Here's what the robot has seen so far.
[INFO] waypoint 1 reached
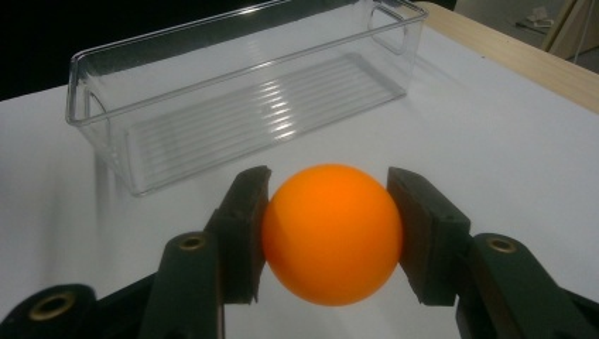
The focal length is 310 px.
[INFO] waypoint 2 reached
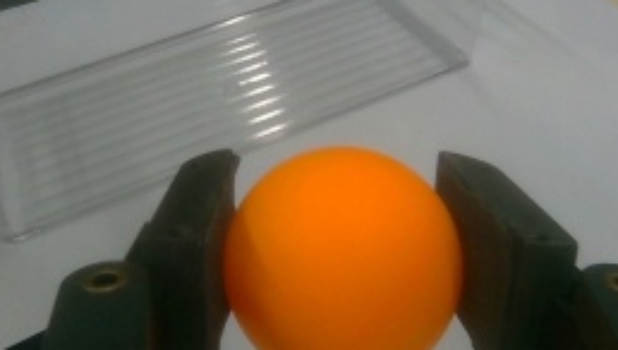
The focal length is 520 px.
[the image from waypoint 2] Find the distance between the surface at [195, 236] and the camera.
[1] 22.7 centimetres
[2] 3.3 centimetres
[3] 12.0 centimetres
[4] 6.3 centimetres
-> [4] 6.3 centimetres
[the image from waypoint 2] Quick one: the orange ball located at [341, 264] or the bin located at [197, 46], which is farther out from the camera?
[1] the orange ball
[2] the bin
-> [2] the bin
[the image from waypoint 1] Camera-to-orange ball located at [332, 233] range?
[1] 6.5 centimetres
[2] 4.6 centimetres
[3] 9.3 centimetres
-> [1] 6.5 centimetres
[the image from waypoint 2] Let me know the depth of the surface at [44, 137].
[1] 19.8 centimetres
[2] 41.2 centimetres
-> [1] 19.8 centimetres
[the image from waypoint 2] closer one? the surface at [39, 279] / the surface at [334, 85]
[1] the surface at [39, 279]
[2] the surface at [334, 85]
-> [1] the surface at [39, 279]
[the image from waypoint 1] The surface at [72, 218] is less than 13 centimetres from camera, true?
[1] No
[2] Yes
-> [1] No
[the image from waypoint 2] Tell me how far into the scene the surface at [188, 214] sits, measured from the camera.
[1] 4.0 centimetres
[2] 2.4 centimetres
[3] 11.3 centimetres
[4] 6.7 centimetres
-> [4] 6.7 centimetres
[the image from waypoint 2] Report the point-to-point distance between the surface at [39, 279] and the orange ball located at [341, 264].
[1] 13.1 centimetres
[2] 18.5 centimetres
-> [2] 18.5 centimetres
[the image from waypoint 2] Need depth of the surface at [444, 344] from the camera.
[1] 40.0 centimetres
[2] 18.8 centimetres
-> [2] 18.8 centimetres
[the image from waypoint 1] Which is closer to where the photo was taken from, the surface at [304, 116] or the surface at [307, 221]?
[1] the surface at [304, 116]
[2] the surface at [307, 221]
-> [2] the surface at [307, 221]
